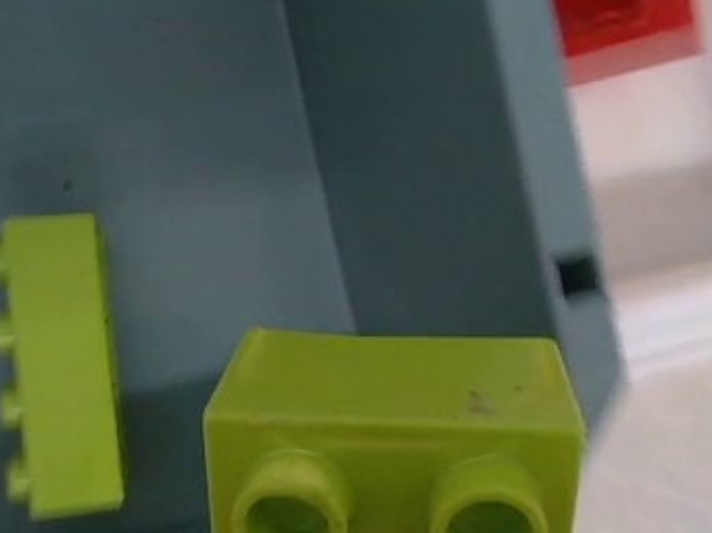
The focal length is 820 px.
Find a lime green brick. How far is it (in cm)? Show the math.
Pixel: (53, 329)
Edges: (39, 217), (69, 515)
Size in the image = √((69 − 39)² + (515 − 217)²) = 300 px
Real size ≈ 6.4 cm
Distance from the camera = focal length × real size / size in the image = 820 × 6.4 / 300 = 17.5 cm
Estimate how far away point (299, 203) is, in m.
0.22
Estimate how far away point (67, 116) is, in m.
0.20
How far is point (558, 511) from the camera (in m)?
0.07
